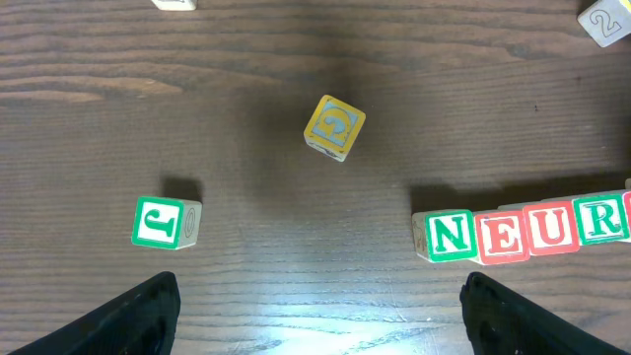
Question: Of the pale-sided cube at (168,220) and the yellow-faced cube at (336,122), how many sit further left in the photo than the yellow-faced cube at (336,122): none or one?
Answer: one

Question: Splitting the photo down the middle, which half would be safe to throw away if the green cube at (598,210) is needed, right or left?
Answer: left

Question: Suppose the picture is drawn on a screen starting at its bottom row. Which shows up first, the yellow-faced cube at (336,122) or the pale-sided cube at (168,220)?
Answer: the pale-sided cube

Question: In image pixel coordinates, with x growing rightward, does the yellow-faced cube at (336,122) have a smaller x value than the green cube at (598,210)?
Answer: yes

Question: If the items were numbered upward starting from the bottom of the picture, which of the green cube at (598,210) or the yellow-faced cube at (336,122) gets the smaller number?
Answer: the green cube

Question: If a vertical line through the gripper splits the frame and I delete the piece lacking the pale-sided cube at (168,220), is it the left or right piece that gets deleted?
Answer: right

